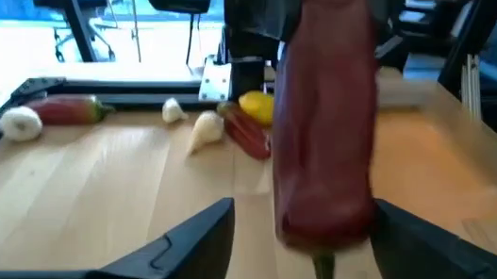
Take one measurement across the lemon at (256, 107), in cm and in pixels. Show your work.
Physical size ≈ 5.0 cm
Opposite edges: (256, 90), (256, 120)
Size in pixels = 120 - 90 = 30 px
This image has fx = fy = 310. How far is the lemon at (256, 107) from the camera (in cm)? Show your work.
Distance from the camera = focal length × physical size / size in pixels = 310 × 5.0 / 30 = 51.7 cm
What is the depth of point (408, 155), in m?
0.470
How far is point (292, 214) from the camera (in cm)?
9.3
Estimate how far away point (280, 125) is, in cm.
10.4
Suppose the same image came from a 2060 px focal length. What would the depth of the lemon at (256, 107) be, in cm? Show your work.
Distance from the camera = focal length × physical size / size in pixels = 2060 × 5.0 / 30 = 343.3 cm
